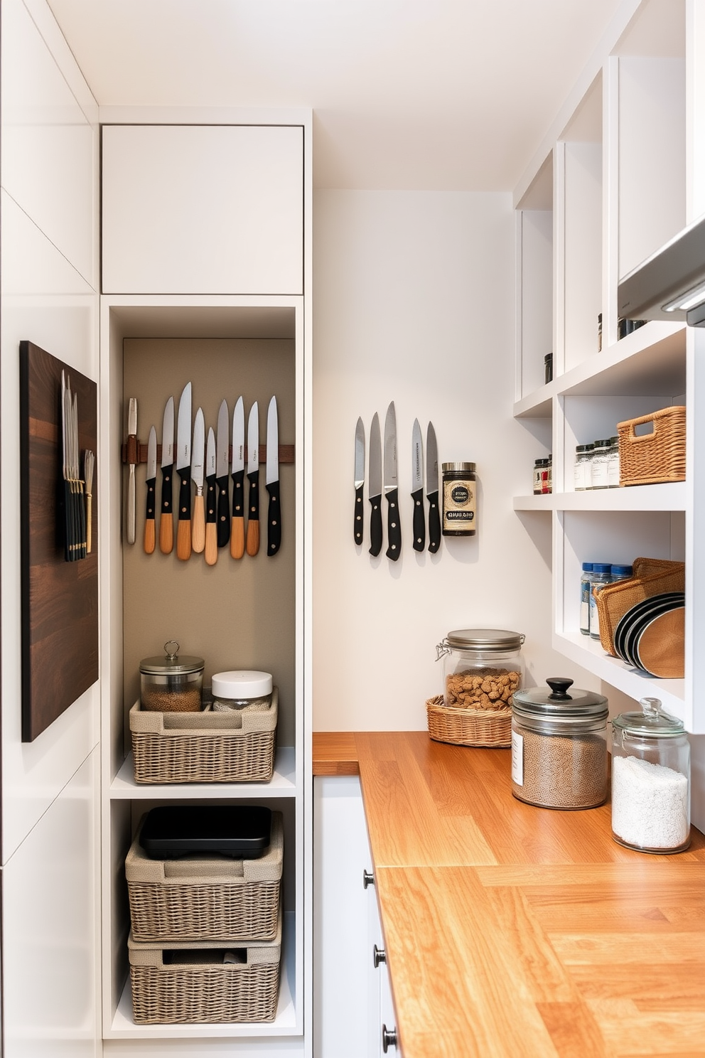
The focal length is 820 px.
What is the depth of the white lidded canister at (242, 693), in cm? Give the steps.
Endpoints: (211, 691), (272, 691)
Physical span ~ 15.6 cm
Apparent span = 272 - 211 = 61 px
Depth = focal length * physical span / apparent span = 820 * 15.6 / 61 = 209.7 cm
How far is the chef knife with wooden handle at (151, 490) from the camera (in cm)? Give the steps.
Endpoints: (151, 428), (149, 554)
Physical span ~ 35.7 cm
Apparent span = sqrt((151 - 149)**2 + (554 - 428)**2) = 126 px
Depth = focal length * physical span / apparent span = 820 * 35.7 / 126 = 232.3 cm
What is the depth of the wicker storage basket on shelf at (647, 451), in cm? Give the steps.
Endpoints: (660, 409), (660, 483)
Physical span ~ 12.8 cm
Apparent span = 483 - 409 = 74 px
Depth = focal length * physical span / apparent span = 820 * 12.8 / 74 = 141.8 cm
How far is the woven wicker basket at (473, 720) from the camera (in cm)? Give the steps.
Endpoints: (426, 715), (511, 731)
Physical span ~ 23.3 cm
Apparent span = sqrt((511 - 426)**2 + (731 - 715)**2) = 86 px
Depth = focal length * physical span / apparent span = 820 * 23.3 / 86 = 222.2 cm
